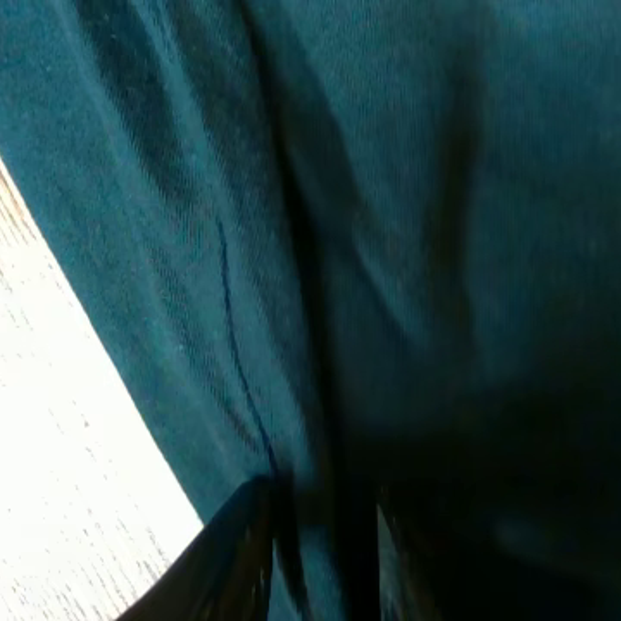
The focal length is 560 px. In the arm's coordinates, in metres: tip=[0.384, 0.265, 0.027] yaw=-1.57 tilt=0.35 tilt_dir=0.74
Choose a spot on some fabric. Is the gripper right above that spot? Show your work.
Fabric: at (352, 187)
Spot straight below the gripper: (342, 464)
Gap right in the image ≈ 0.000 m
Gap up in the image ≈ 0.056 m
Image right, in the arm's axes = (cos(yaw), sin(yaw)) = (cos(-1.57), sin(-1.57)) = (0.001, -1.000)
Image up, in the arm's axes = (-sin(yaw), cos(yaw)) = (1.000, 0.001)
Move = gap right × image right + gap up × image up = 0.000 × (0.001, -1.000) + 0.056 × (1.000, 0.001) = (0.056, 0.000) m
Goal = tip + move = (0.384, 0.265) + (0.056, 0.000) = (0.440, 0.265) m
Length of the move = √(0.056² + 0.000²) = 0.056 m
Lined up (within 0.02 m)? 0.056 ≥ 0.02, so no
